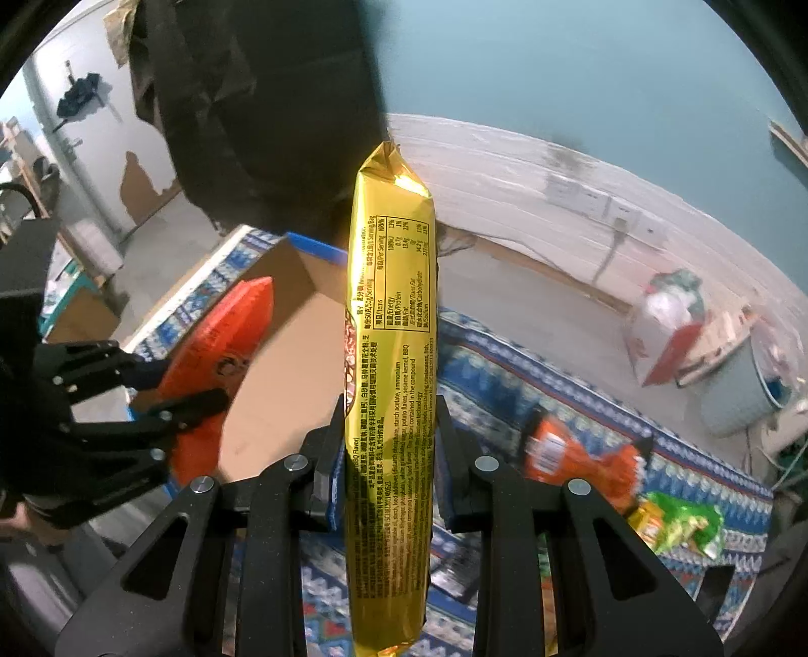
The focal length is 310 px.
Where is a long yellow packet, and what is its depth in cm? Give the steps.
Location: (391, 318)
Opposite edges: (345, 399), (434, 400)
Span in pixels = √((434 − 345)² + (400 − 399)²) = 89 px
Real span ≈ 2.9 cm
Distance = focal length × real span ÷ span in pixels = 310 × 2.9 ÷ 89 = 10.1 cm
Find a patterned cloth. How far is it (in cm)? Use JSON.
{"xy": [492, 382], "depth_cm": 32.2}
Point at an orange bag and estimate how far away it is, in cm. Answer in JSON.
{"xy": [214, 357], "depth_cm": 15.6}
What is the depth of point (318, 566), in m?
0.229
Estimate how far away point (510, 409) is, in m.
0.308
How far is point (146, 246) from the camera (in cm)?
151.9
